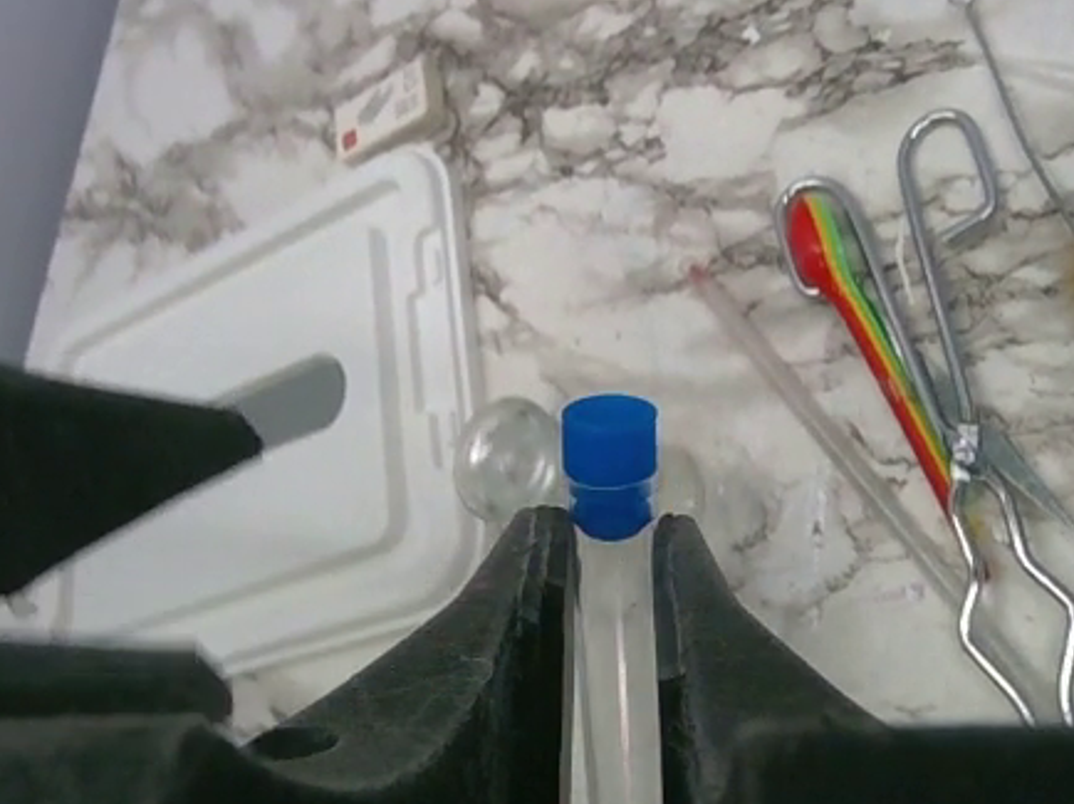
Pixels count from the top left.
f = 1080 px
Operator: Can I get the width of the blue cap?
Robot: 1.2 cm
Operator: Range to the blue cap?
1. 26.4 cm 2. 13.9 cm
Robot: 2
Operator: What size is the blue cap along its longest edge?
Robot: 2.0 cm
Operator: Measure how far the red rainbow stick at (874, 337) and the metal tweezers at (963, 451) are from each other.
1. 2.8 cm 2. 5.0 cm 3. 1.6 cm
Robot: 2
